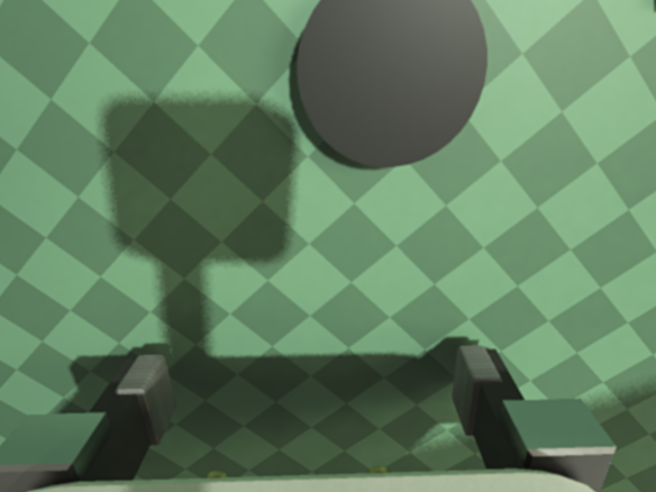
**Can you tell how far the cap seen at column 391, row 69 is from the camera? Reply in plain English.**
Estimated at 9.3 cm.

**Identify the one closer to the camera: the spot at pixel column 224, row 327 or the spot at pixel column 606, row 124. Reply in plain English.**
the spot at pixel column 606, row 124

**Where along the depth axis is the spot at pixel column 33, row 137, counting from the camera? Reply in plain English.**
11.5 cm.

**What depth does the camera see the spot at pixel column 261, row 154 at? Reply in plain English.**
The depth is 11.5 cm.

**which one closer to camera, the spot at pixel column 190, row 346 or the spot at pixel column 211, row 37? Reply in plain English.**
The spot at pixel column 211, row 37 is closest.

